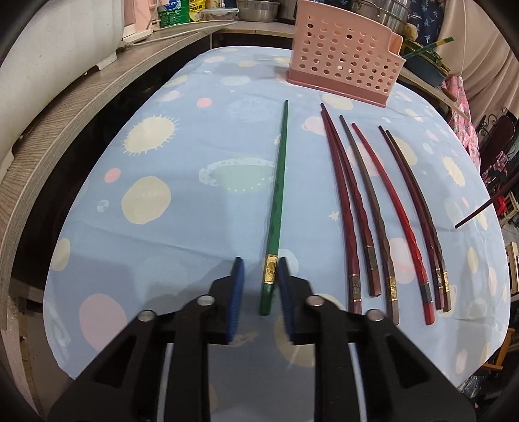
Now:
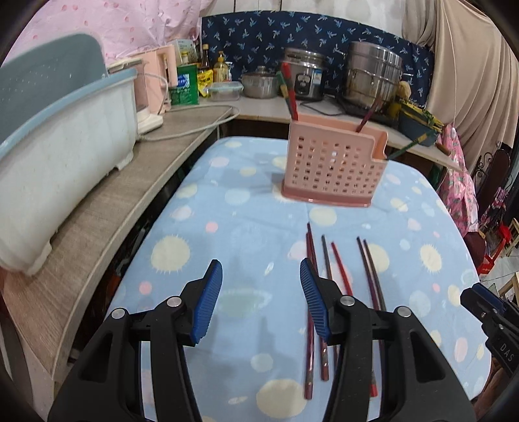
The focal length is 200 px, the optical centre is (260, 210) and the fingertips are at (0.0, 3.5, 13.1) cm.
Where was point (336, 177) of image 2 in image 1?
[350, 63]
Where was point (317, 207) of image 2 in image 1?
[330, 94]
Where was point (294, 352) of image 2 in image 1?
[329, 247]
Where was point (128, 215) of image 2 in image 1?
[102, 90]
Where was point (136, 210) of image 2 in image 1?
[112, 85]
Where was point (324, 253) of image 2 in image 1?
[346, 132]
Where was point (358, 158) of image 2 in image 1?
[374, 47]
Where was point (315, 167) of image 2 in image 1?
[327, 49]
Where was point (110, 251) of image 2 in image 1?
[73, 127]
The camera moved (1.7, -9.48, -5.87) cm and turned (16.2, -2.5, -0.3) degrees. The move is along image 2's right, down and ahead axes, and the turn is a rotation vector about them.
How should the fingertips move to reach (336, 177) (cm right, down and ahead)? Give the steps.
Same point in image 1: (350, 63)
Lens distortion: too large to triangulate
Depth ≈ 32.0 cm
Right of the camera ≈ 13.0 cm
Down from the camera ≈ -5.7 cm
From the fingertips = (right, down, depth) - fingertips = (13.0, -5.7, 32.0) - (0.0, 3.5, 13.1) = (13.0, -9.2, 18.9) cm
Would closing now pinch that exact spot? no
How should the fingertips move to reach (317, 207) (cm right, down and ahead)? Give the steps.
Same point in image 1: (330, 94)
Lens distortion: too large to triangulate
Depth ≈ 35.0 cm
Right of the camera ≈ 10.3 cm
Down from the camera ≈ -0.6 cm
From the fingertips = (right, down, depth) - fingertips = (10.3, -0.6, 35.0) - (0.0, 3.5, 13.1) = (10.3, -4.1, 21.9) cm
Would closing now pinch that exact spot? no
